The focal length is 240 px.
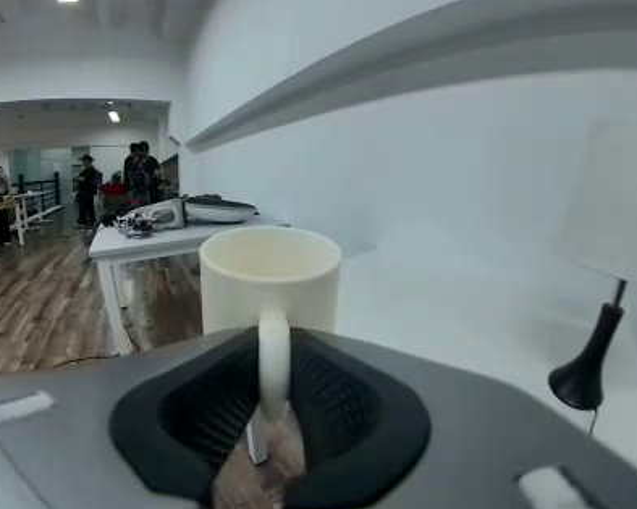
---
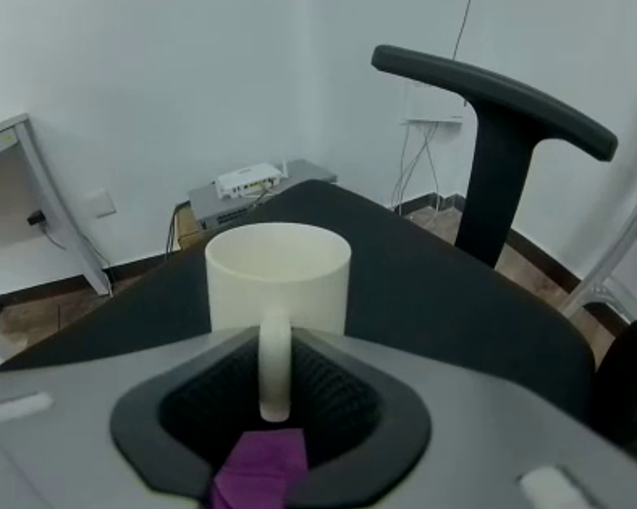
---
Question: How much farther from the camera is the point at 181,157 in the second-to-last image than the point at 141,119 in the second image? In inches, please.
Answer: 87.3 inches

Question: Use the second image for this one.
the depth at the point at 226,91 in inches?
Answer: 23.0 inches

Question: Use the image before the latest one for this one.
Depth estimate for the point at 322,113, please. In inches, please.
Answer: 38.6 inches

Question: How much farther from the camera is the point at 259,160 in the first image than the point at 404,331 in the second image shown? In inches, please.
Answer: 50.0 inches

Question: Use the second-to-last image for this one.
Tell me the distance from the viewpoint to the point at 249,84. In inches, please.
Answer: 44.7 inches

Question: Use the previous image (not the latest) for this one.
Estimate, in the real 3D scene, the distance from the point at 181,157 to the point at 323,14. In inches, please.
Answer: 111.5 inches

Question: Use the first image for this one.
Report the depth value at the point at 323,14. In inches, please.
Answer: 25.6 inches

